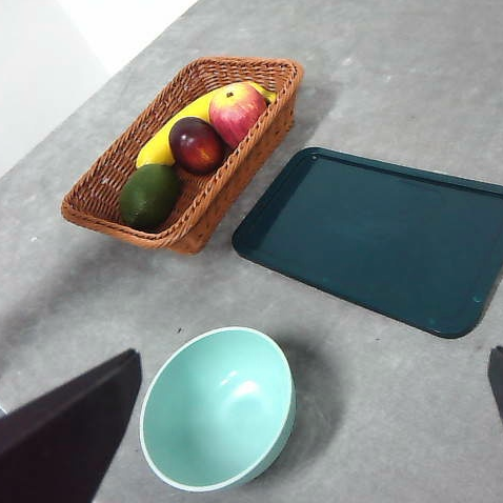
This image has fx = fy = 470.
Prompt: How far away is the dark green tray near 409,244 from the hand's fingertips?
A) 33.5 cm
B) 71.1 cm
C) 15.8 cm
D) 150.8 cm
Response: A

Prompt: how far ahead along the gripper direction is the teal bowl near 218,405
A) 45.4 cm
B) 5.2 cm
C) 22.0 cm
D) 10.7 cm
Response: C

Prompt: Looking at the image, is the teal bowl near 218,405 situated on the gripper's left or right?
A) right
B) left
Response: B

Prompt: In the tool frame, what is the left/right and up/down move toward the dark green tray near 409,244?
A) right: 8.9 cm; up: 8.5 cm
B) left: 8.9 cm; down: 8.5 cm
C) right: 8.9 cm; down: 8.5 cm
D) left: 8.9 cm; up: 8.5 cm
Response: C

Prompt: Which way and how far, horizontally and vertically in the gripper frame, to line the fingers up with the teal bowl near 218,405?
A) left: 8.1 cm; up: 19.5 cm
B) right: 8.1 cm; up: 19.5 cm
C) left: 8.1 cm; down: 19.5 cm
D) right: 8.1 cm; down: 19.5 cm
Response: C

